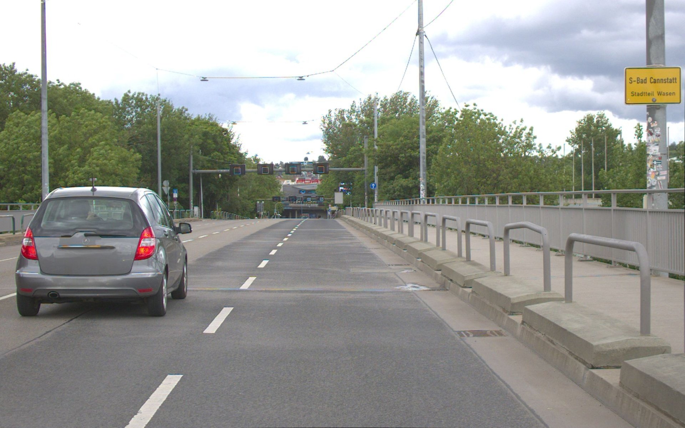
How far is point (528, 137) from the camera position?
6521cm

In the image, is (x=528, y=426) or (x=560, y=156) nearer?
(x=528, y=426)

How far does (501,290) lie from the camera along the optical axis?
14.9m

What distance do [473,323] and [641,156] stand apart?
5293 cm

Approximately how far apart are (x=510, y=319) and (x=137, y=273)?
4193 mm

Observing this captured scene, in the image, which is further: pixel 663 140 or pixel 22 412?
pixel 663 140

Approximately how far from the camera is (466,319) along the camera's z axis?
14473mm

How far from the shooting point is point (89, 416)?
8162 mm

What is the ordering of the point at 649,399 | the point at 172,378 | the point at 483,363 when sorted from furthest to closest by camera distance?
the point at 483,363
the point at 172,378
the point at 649,399

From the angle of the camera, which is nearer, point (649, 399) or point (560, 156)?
point (649, 399)

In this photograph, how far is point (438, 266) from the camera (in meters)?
23.2

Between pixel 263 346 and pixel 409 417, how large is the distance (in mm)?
3766

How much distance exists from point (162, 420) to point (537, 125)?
5874 centimetres

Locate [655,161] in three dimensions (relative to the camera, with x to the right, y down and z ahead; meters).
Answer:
(16.70, -2.57, 64.85)

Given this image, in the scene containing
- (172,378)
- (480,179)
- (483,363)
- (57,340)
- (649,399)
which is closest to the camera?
(649,399)

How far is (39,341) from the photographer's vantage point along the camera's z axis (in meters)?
12.1

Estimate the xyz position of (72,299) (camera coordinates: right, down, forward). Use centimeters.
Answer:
(-295, 98, 1349)

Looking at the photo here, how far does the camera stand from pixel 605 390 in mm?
8970

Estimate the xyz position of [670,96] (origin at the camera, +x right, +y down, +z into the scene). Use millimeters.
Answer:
(5298, -1802, 19603)

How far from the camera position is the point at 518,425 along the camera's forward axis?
26.4 ft

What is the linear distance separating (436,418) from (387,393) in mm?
1019

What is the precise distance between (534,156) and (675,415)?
5807 centimetres

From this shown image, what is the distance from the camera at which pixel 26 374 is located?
982 cm
